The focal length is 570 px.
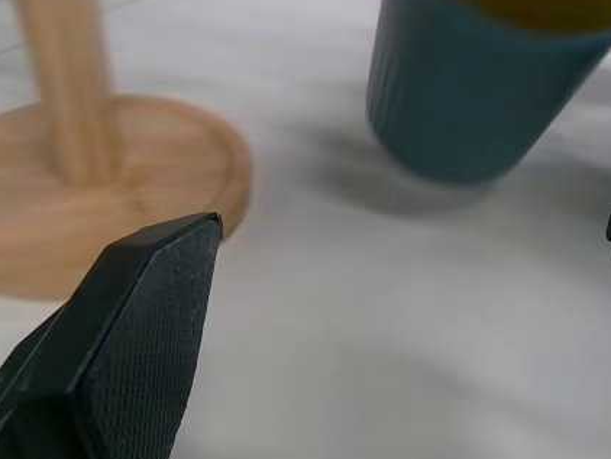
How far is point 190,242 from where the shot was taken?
8.9 centimetres

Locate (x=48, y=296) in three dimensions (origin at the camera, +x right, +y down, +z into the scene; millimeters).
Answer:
(-86, 22, 203)

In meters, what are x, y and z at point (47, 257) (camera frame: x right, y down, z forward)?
(-0.087, 0.009, 0.204)

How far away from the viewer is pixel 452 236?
0.236m

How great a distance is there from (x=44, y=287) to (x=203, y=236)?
131mm

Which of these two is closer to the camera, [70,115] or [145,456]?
[145,456]

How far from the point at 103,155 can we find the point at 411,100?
0.398ft

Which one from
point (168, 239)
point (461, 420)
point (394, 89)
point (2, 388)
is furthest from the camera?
point (394, 89)

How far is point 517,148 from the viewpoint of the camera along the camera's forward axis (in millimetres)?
220

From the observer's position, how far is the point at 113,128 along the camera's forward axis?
23.1cm

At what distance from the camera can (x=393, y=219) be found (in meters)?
0.243

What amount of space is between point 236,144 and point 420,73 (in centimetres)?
9.8

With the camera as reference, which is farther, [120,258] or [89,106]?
[89,106]

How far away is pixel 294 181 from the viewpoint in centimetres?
26.1

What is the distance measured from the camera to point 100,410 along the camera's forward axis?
0.206 feet

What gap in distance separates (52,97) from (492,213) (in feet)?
0.598

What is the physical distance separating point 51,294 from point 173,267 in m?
0.140

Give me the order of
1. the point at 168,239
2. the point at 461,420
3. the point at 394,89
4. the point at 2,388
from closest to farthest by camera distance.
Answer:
the point at 2,388, the point at 168,239, the point at 461,420, the point at 394,89

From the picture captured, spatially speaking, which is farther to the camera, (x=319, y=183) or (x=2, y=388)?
(x=319, y=183)

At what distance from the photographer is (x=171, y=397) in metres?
0.081

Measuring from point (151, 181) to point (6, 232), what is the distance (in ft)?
0.178

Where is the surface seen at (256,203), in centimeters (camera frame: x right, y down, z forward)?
(-2.0, -1.1, 24.9)

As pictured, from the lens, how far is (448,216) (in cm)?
24.6
